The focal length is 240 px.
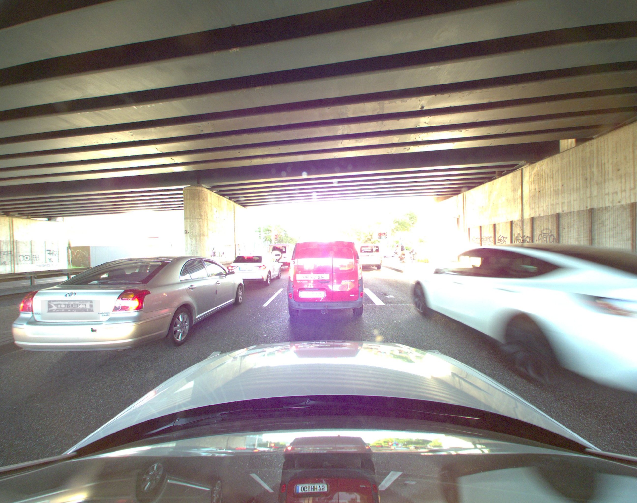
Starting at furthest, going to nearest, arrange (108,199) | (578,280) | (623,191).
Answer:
(108,199)
(623,191)
(578,280)

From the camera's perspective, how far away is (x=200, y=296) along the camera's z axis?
4.54 m

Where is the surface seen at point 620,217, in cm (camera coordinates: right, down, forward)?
(852, -92, 683)

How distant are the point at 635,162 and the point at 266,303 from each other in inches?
428

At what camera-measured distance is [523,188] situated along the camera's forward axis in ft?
33.5

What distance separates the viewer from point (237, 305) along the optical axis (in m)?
6.55

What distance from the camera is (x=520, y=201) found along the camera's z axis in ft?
33.8

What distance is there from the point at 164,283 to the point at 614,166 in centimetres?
1179

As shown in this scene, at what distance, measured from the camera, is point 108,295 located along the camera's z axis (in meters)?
3.10

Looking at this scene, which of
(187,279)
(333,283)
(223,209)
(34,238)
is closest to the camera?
(187,279)

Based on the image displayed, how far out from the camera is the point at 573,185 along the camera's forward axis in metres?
8.09

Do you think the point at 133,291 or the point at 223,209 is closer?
the point at 133,291

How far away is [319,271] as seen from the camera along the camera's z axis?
5.21 m

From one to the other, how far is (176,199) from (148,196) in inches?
63.5

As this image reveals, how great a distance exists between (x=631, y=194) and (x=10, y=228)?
121 feet

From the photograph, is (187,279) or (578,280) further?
(187,279)

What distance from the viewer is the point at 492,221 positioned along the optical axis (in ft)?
39.6

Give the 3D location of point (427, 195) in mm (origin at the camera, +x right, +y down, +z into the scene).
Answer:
(7772, -4006, 17795)

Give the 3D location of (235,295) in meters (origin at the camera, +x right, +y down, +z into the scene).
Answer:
(-2.33, 1.21, 6.38)

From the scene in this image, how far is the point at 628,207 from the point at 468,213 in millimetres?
7605

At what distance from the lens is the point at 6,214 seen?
2015cm

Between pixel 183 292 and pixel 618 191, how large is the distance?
11444 mm

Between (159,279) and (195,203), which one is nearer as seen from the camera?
(159,279)
